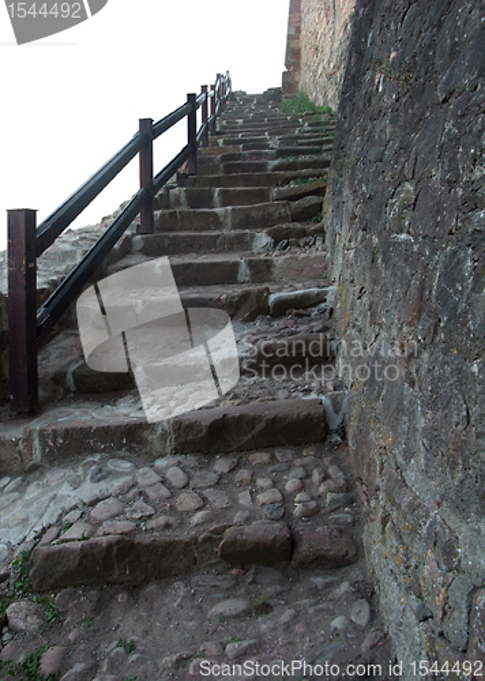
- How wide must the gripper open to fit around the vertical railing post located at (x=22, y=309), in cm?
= 15
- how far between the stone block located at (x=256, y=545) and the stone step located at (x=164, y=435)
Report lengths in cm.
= 83
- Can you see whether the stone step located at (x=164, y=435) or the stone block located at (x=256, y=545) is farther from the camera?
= stone step
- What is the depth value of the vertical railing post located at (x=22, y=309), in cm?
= 387
